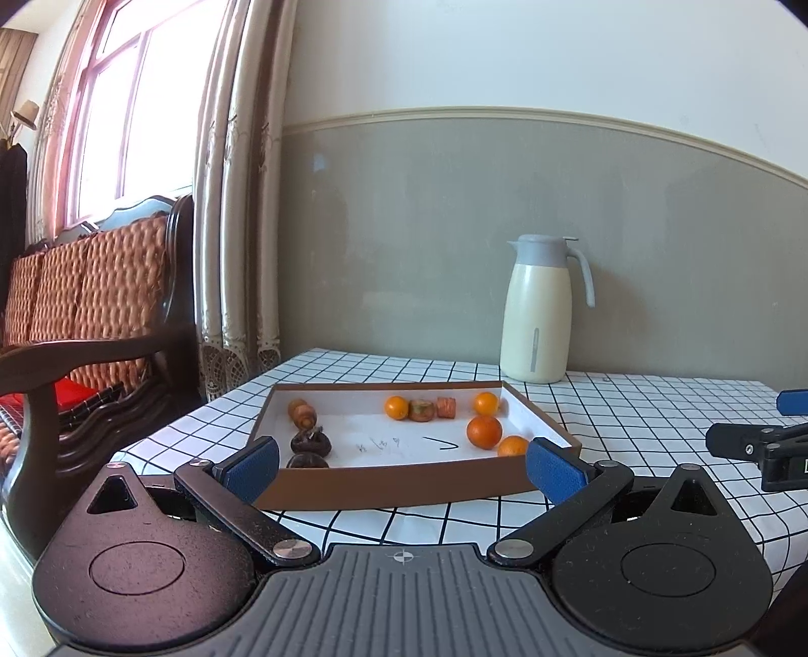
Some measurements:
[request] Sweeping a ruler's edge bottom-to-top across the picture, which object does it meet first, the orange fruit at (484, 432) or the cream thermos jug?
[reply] the orange fruit
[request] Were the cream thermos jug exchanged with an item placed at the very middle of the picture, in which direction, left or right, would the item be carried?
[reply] right
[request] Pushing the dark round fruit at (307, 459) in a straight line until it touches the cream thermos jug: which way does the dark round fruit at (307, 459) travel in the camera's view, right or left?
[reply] right
